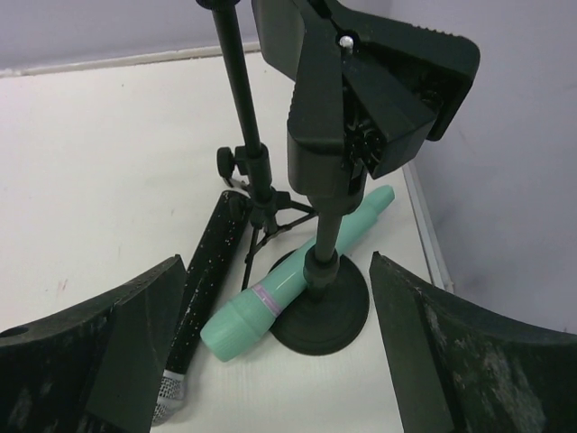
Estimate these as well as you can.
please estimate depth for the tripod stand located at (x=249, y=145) Approx. 23.1 centimetres.
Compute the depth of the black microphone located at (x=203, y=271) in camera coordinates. Approx. 34.5 centimetres.
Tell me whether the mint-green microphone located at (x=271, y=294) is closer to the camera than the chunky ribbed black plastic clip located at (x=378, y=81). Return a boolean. False
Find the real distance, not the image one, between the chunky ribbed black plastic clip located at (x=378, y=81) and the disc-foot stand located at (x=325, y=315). Approx. 29.2 centimetres.
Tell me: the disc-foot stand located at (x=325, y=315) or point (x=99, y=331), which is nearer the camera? Point (x=99, y=331).
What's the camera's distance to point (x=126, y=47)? Approx. 51.0 centimetres.
